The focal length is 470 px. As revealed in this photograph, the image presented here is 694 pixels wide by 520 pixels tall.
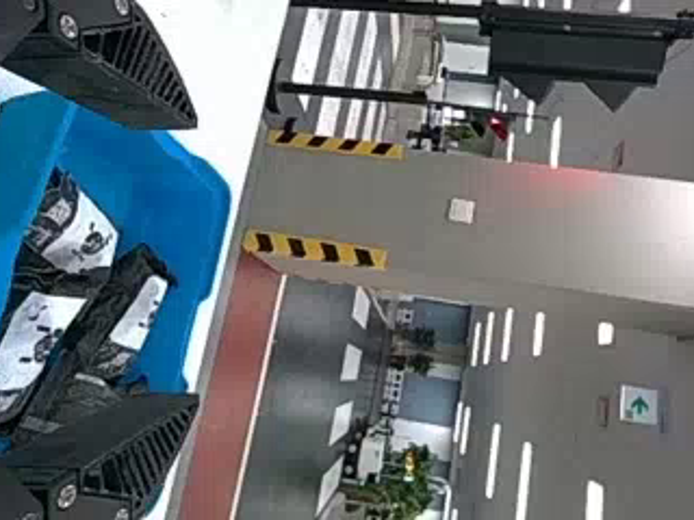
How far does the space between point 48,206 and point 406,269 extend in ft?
7.367

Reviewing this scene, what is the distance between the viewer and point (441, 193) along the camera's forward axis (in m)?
2.539

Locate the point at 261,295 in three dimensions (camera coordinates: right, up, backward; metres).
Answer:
(-0.571, -0.240, -3.198)

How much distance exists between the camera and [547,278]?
2.334m

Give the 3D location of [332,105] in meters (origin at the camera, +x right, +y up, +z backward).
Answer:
(-0.119, 1.355, -4.109)

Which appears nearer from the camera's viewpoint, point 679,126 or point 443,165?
point 443,165

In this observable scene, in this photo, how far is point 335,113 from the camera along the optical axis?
4.204 metres

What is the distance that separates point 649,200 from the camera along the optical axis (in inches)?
93.06

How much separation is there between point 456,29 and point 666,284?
9.088 metres

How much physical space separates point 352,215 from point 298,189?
1.150 feet

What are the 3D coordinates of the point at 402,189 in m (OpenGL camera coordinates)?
(0.306, 0.388, -2.576)

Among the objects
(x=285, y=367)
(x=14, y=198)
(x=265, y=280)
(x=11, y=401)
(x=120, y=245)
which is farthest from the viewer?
(x=285, y=367)

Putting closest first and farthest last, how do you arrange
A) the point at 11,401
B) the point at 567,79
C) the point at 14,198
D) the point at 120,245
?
1. the point at 14,198
2. the point at 11,401
3. the point at 120,245
4. the point at 567,79

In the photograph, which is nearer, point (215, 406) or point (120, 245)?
point (120, 245)

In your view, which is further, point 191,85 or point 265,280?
point 265,280

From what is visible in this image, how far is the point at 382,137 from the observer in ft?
22.446

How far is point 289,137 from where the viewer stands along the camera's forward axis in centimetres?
276.4

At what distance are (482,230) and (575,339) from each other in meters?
3.151

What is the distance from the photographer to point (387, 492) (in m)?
8.523

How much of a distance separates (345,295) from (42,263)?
19.203 ft

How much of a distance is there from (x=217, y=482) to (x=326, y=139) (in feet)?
7.094

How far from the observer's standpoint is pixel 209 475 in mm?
2756

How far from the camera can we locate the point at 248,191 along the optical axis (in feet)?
8.598
